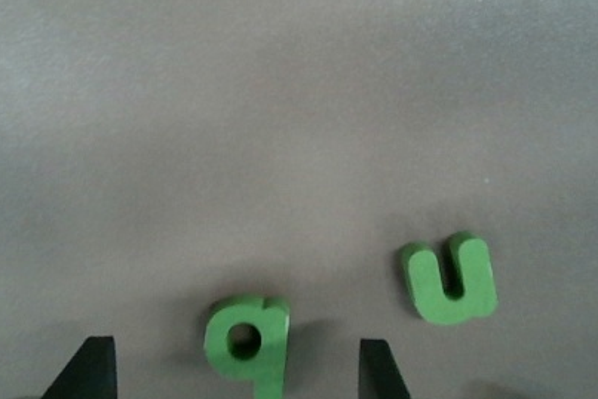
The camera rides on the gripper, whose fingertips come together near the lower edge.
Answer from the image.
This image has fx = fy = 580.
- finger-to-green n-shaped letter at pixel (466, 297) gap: 70 mm
